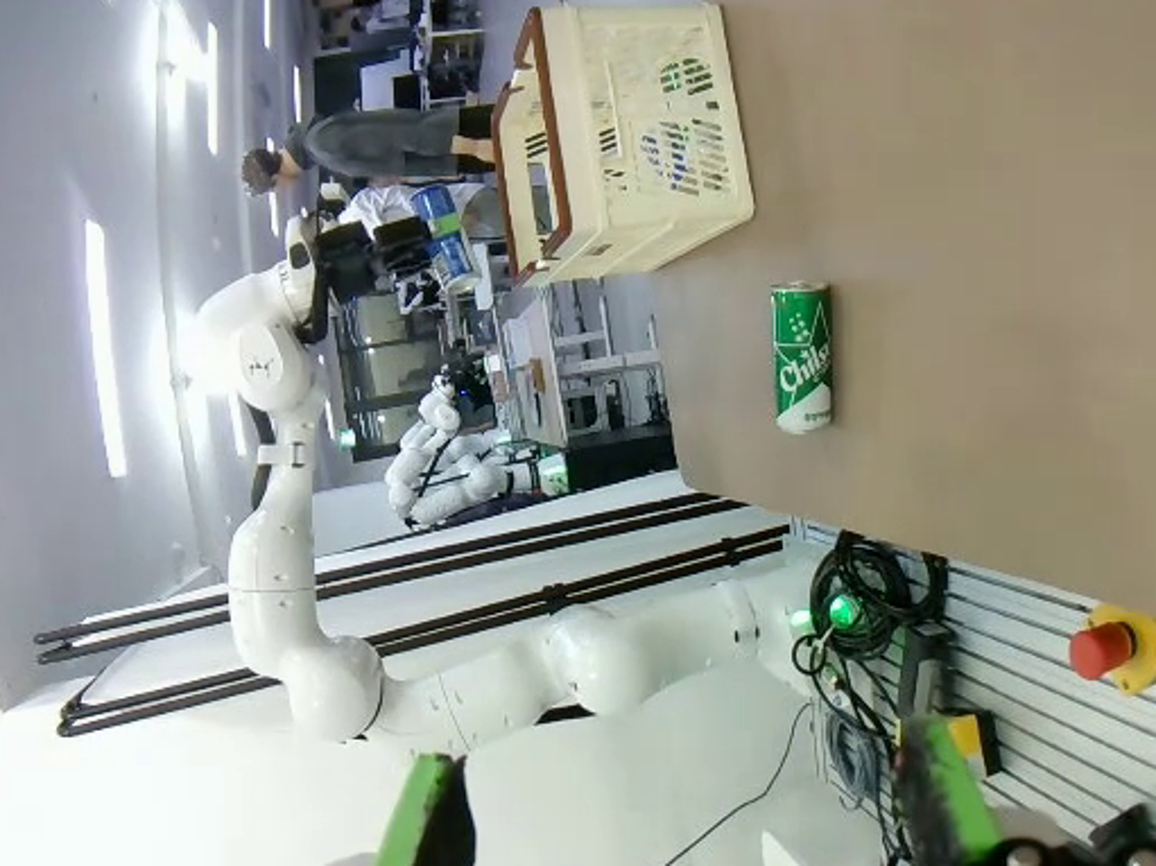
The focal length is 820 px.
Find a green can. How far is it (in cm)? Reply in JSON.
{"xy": [797, 304], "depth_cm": 69.4}
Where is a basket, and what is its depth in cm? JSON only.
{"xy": [616, 118], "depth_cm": 73.2}
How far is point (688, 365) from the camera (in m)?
1.10
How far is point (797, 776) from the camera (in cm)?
215.0
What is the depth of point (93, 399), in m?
2.78
